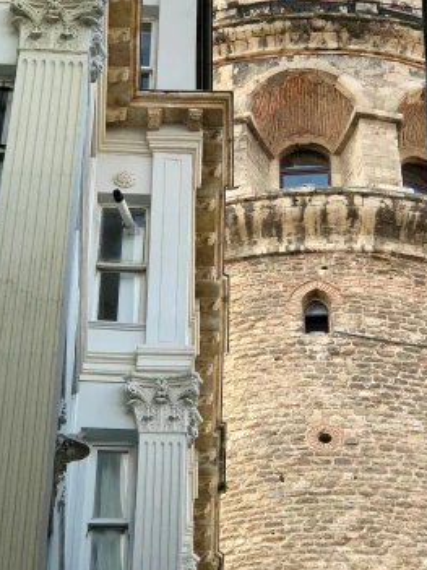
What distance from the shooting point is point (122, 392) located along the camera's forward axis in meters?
18.2

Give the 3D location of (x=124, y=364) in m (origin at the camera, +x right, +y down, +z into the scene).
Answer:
(-1.01, 0.90, 18.46)

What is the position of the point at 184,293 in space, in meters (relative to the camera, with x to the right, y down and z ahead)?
(-0.35, 0.10, 19.31)

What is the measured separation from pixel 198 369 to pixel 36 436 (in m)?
12.3

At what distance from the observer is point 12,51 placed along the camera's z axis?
47.0 ft

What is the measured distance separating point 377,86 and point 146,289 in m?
24.8

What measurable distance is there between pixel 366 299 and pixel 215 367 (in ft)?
45.1

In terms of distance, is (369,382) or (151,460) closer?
(151,460)

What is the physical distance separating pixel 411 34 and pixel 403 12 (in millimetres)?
1157

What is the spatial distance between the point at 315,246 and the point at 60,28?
2463 centimetres

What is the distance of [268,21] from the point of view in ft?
146

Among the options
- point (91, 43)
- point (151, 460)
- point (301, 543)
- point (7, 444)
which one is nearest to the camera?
point (7, 444)

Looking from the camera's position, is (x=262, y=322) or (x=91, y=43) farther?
(x=262, y=322)

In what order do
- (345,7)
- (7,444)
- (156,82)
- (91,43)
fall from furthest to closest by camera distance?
(345,7)
(156,82)
(91,43)
(7,444)

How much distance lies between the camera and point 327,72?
4366 cm

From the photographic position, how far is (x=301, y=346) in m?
35.9

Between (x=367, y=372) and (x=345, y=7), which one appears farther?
(x=345, y=7)

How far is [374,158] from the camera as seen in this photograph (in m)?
41.6

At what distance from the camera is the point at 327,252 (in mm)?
38466

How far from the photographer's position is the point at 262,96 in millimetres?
43976

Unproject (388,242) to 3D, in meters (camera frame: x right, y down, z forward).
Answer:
(4.16, -1.00, 38.60)

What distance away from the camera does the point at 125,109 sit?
2077 cm

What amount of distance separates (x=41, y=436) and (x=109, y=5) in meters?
9.54
